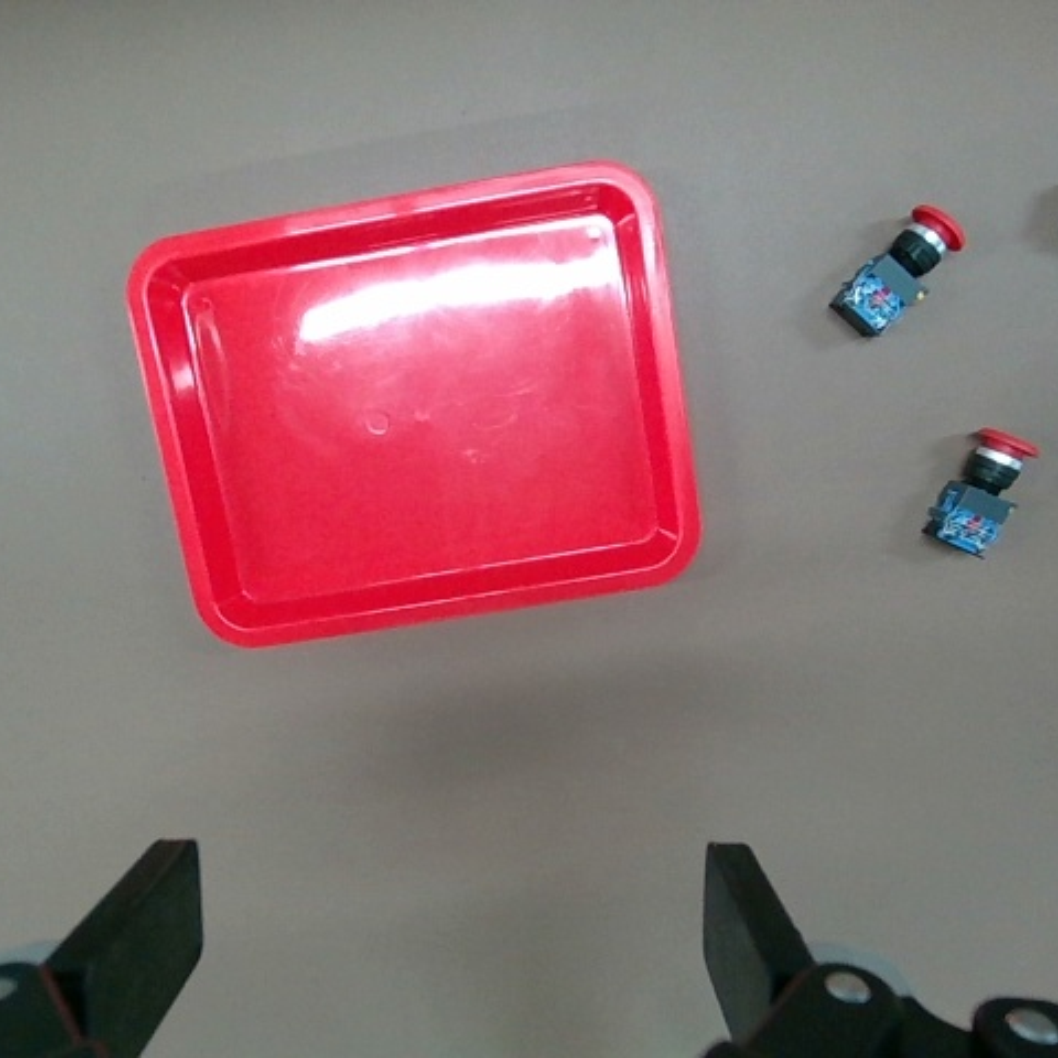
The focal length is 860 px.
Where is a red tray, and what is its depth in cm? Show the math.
Location: (417, 395)
Endpoints: (163, 452), (677, 363)
Apparent size = √((677 − 163)² + (452 − 363)²) = 522 px
True size ≈ 33.0 cm
Distance = focal length × true size ÷ apparent size = 860 × 33.0 ÷ 522 = 54.4 cm
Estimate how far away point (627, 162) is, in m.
0.538
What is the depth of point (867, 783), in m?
0.599
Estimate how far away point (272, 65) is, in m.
0.532
